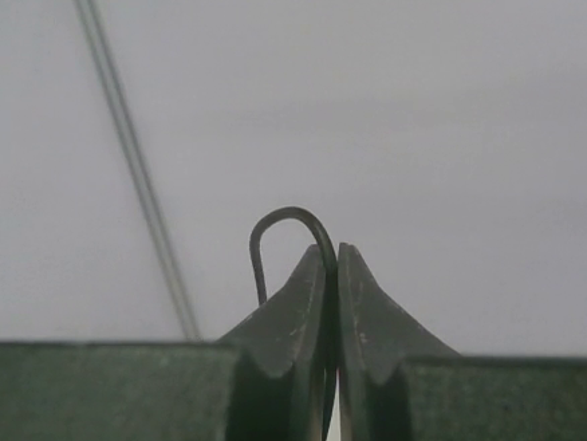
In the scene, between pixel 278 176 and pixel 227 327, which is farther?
pixel 227 327

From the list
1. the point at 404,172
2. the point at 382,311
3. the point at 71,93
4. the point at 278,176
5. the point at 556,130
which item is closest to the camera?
the point at 382,311

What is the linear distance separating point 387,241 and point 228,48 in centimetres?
41.0

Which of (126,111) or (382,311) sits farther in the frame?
(126,111)

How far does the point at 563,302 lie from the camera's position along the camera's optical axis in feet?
2.393

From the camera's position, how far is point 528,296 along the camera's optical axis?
0.754m

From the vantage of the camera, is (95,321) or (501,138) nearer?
(501,138)

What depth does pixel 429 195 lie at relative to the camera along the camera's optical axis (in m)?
0.771

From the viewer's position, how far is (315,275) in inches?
4.70

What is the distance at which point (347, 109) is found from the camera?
0.786 meters

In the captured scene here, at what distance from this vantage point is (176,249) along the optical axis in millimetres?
1144

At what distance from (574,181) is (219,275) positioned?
2.315ft

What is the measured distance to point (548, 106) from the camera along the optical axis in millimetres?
634

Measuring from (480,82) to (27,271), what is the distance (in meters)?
0.787

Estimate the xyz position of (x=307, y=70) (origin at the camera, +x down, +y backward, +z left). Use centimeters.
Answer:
(-23.1, -79.7, -2.2)

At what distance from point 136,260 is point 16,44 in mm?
454

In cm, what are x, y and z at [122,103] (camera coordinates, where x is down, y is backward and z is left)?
(-22.7, -103.5, 33.1)

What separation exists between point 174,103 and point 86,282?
374 millimetres

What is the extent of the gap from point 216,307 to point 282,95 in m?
0.518

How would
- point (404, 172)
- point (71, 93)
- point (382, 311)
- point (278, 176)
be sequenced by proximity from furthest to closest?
point (71, 93) → point (278, 176) → point (404, 172) → point (382, 311)

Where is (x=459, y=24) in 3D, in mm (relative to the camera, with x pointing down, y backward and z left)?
(-253, -652, -214)

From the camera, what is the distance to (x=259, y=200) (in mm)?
957

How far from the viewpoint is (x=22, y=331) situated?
0.914 metres
